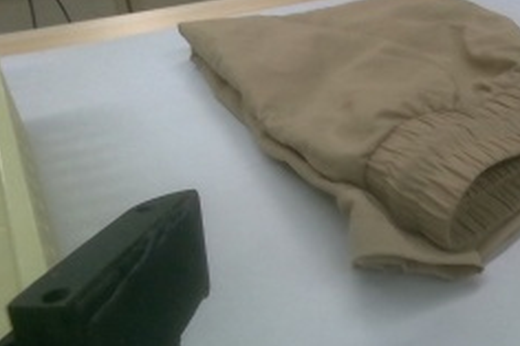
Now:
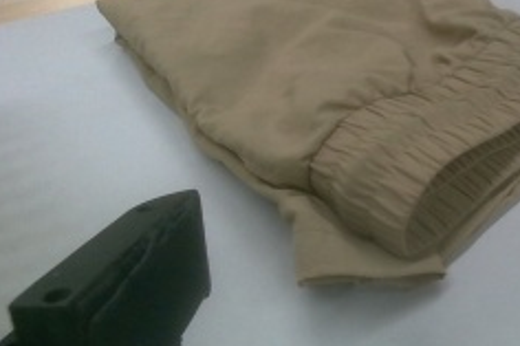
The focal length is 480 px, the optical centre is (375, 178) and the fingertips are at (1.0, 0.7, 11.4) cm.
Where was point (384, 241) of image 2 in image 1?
[430, 232]
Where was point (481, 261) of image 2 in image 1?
[515, 261]
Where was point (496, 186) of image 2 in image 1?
out of view
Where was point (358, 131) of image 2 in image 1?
[410, 136]
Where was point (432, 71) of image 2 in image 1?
[475, 95]
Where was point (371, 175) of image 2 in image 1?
[422, 171]
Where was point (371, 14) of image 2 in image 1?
[419, 46]
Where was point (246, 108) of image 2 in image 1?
[309, 116]
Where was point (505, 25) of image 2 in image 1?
out of view
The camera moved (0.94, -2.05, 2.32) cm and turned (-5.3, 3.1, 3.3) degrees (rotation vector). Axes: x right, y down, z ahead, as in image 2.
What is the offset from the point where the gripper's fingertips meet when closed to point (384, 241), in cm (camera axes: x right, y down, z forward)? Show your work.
Same point in image 1: (430, 232)
Lens distortion: small
Corrected for the turn = (430, 232) rotated by (5.3, -3.1, -3.3) degrees = (405, 185)
Shift in y = 185 - 241 = -56 px
Pixels from centre = 185 - 178 = 7 px
Depth = (focal length · move down - pixels from centre · move ahead) / shift = (480 · (-2.05) - 7 · 2.32) / (-56) = (-984 - 16.24) / (-56) = -1000.24 / (-56) = 17.9 cm
Right of the camera = (x - centre x) · depth / focal length = (384 - 375) · 17.9 / 480 = 0.3 cm
Down from the camera = (y - centre y) · depth / focal length = (241 - 178) · 17.9 / 480 = 2.3 cm
From the fingertips = (right, down, depth) - fingertips = (0.3, 2.3, 17.9) - (1.0, 0.7, 11.4) = (-0.7, 1.6, 6.5) cm
Between the fingers? no
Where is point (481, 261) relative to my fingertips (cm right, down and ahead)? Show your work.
Same point in image 1: (515, 261)
Lens distortion: small
Corrected for the turn = (515, 261) rotated by (5.3, -3.1, -3.3) degrees = (489, 208)
Shift in y = 208 - 261 = -53 px
Pixels from centre = 208 - 178 = 30 px
Depth = (focal length · move down - pixels from centre · move ahead) / shift = (480 · (-2.05) - 30 · 2.32) / (-53) = (-984 - 69.6) / (-53) = -1053.6 / (-53) = 19.9 cm
Right of the camera = (x - centre x) · depth / focal length = (481 - 375) · 19.9 / 480 = 4.4 cm
Down from the camera = (y - centre y) · depth / focal length = (261 - 178) · 19.9 / 480 = 3.4 cm
From the fingertips = (right, down, depth) - fingertips = (4.4, 3.4, 19.9) - (1.0, 0.7, 11.4) = (3.4, 2.7, 8.5) cm
Between the fingers? no
